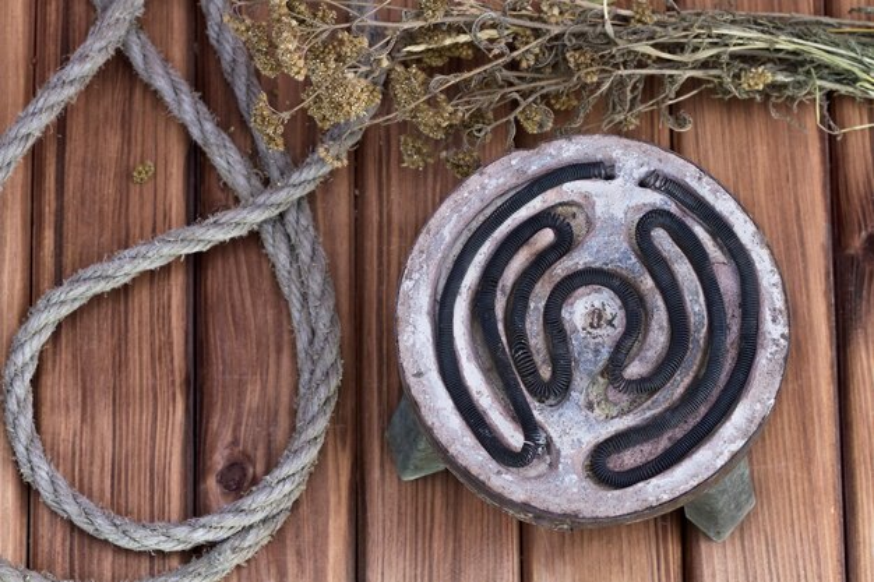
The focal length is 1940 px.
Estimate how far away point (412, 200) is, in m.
1.01
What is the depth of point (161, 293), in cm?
100.4
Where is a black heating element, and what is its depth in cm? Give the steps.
Position in the image: (626, 292)
Edge pixels: (439, 323), (757, 328)
Apparent span = √((757 − 439)² + (328 − 323)²) = 318 px
Physical span ≈ 14.4 cm
Depth = focal length × physical span / apparent span = 1940 × 14.4 / 318 = 87.8 cm
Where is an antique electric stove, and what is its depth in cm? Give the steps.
Position in the image: (589, 339)
Edge pixels: (413, 250), (763, 423)
Apparent span = √((763 − 413)² + (423 − 250)²) = 390 px
Physical span ≈ 17.7 cm
Depth = focal length × physical span / apparent span = 1940 × 17.7 / 390 = 88.0 cm
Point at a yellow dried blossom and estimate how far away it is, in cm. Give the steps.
Position in the image: (339, 99)
Edge pixels: (306, 106), (379, 91)
Apparent span = √((379 − 306)² + (106 − 91)²) = 75 px
Physical span ≈ 3.5 cm
Depth = focal length × physical span / apparent span = 1940 × 3.5 / 75 = 90.5 cm
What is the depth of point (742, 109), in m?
1.01
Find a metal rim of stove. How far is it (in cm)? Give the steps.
Position in the image: (436, 395)
Edge pixels: (453, 194), (704, 487)
Apparent span = √((704 − 453)² + (487 − 194)²) = 386 px
Physical span ≈ 17.5 cm
Depth = focal length × physical span / apparent span = 1940 × 17.5 / 386 = 88.0 cm
